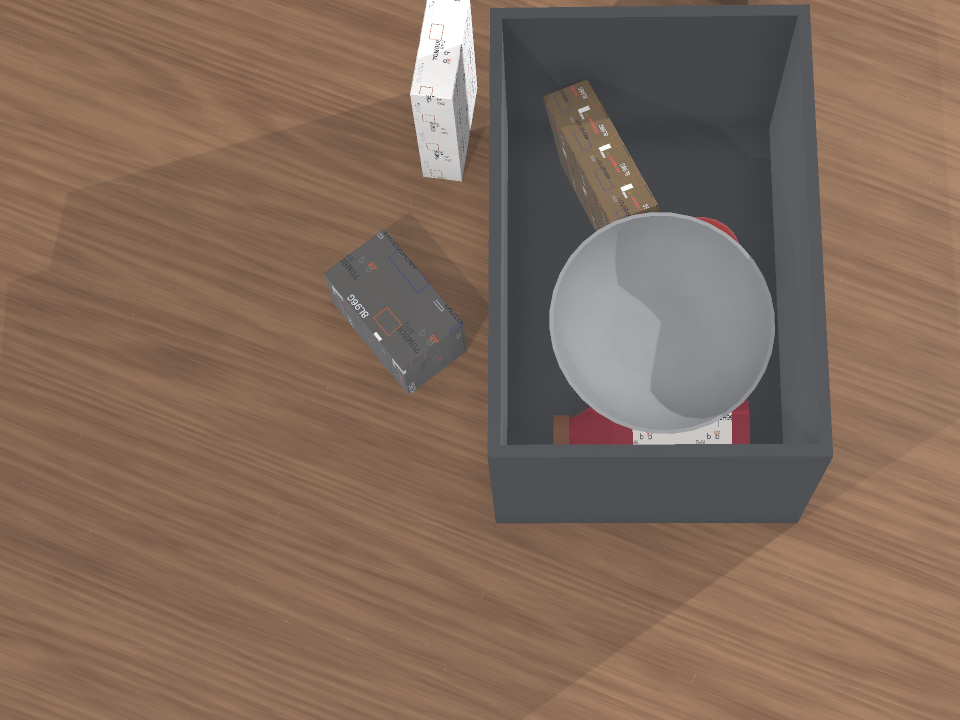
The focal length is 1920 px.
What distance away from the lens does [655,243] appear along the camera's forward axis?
1.55m

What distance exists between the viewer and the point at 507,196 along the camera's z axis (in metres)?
1.74

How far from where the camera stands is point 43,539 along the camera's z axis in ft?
5.49

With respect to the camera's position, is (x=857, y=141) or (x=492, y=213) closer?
(x=492, y=213)

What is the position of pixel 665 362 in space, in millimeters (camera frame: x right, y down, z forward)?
(149, 2, 1545)

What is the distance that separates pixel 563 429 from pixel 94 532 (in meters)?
0.42

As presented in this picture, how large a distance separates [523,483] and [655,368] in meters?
0.14

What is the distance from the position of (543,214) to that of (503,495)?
11.98 inches

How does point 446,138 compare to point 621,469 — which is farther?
point 446,138

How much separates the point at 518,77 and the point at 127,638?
1.932 ft

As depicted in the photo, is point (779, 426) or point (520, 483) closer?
point (520, 483)

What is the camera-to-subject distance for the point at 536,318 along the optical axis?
1.72 metres

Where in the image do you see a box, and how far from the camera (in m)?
[596, 157], 1.593 m

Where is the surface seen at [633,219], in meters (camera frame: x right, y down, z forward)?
(0.122, -0.112, 1.526)

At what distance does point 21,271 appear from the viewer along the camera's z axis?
175.0 cm

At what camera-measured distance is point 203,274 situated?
1.74 meters

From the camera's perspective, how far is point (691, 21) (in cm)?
156.9

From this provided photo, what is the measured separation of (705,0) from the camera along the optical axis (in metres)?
1.81
